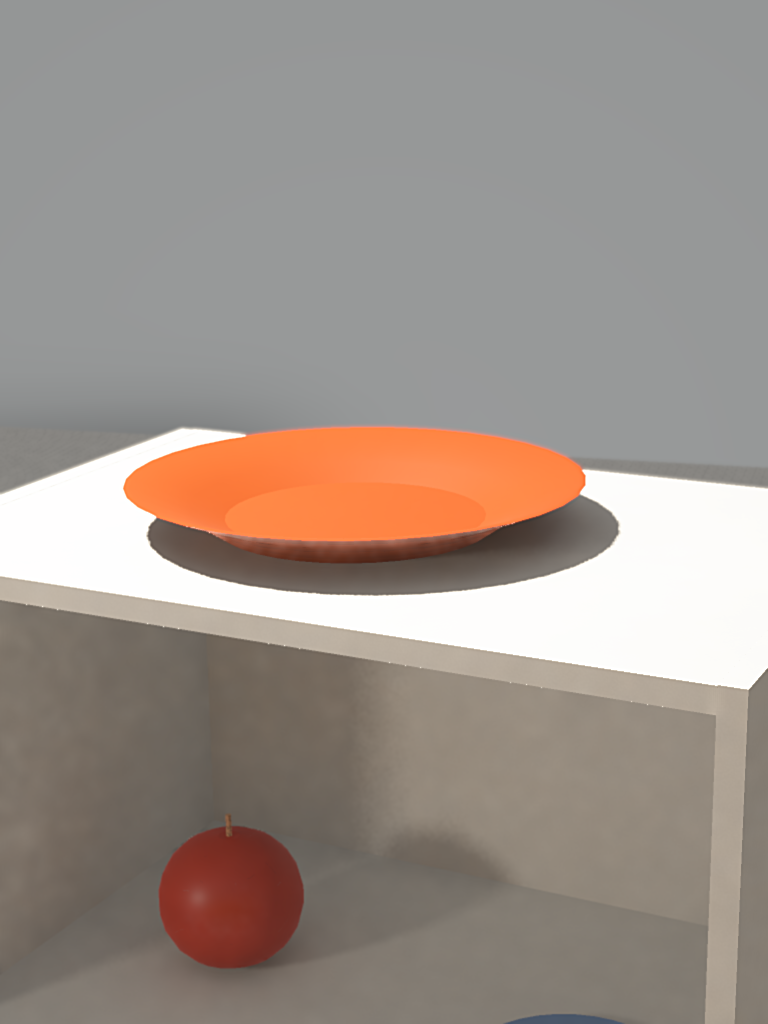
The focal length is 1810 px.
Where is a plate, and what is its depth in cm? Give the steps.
Location: (354, 490)
Edges: (125, 495), (577, 495)
Size in the image = 577 - 125 = 452 px
Physical size ≈ 18.0 cm
Distance from the camera = focal length × physical size / size in the image = 1810 × 18.0 / 452 = 72.1 cm
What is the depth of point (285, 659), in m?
0.932
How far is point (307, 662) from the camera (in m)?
0.926
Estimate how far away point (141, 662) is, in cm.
89.9
